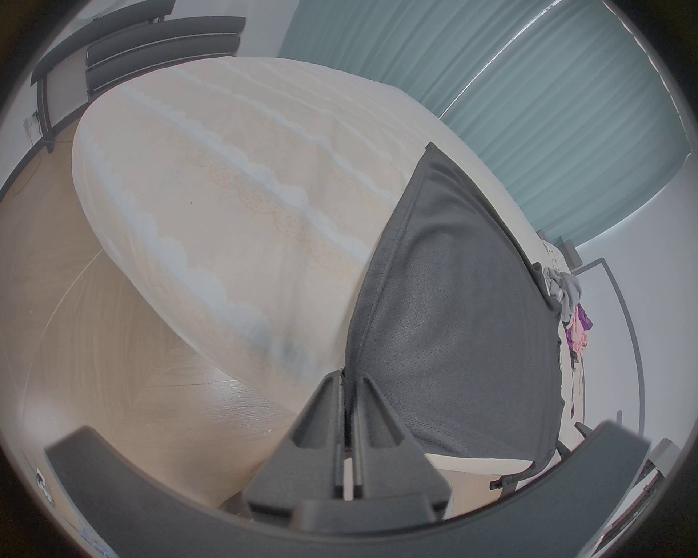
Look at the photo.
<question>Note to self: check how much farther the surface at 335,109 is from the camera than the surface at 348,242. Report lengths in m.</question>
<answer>0.087</answer>
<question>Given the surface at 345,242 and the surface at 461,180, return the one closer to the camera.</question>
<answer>surface at 345,242</answer>
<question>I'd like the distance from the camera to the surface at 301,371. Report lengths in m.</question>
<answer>0.091</answer>
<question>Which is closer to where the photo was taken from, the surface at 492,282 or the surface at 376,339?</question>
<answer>surface at 376,339</answer>
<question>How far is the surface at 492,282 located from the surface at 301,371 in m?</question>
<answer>0.237</answer>
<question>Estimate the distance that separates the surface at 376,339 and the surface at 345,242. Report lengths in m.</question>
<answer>0.065</answer>
